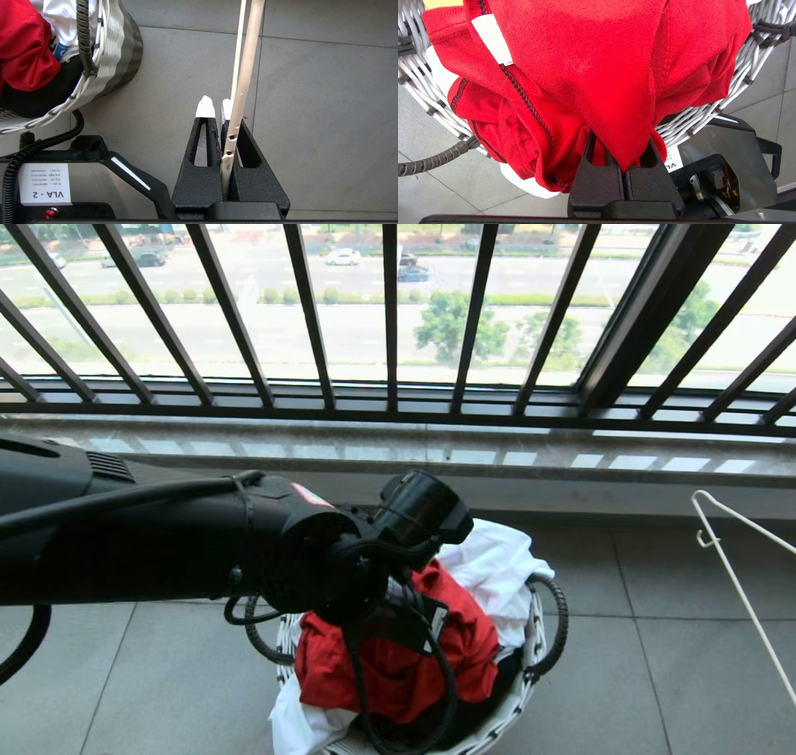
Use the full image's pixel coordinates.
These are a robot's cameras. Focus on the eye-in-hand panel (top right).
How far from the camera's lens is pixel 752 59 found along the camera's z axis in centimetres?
21.6

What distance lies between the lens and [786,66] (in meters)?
0.64

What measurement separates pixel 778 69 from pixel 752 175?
379 millimetres

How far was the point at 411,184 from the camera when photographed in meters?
0.70

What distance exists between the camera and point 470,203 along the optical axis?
795mm

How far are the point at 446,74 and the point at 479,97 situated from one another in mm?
48

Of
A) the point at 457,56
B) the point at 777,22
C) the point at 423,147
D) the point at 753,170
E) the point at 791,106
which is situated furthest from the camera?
the point at 791,106

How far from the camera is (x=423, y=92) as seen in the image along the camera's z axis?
205 millimetres

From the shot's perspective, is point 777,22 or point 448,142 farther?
point 448,142

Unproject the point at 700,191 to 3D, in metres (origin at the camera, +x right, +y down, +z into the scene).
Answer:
(0.297, 0.217, 0.572)

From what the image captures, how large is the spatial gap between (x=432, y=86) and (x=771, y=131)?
1042mm

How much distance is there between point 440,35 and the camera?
13.5 cm

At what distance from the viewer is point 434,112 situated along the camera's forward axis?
0.21 metres

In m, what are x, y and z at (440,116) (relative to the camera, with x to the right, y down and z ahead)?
(-0.172, 0.002, 0.220)

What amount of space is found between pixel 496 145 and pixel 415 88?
0.10 m

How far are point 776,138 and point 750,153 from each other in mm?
511

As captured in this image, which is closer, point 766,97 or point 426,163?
point 426,163

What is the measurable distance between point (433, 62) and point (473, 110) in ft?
0.23

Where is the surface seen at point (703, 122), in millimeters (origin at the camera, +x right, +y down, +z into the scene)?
(134, 10, 252)

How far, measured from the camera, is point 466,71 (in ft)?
0.44

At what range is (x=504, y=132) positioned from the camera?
0.617ft

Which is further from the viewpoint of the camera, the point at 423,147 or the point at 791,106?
the point at 791,106

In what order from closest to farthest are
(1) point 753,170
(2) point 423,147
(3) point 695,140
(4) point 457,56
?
(4) point 457,56 → (3) point 695,140 → (1) point 753,170 → (2) point 423,147
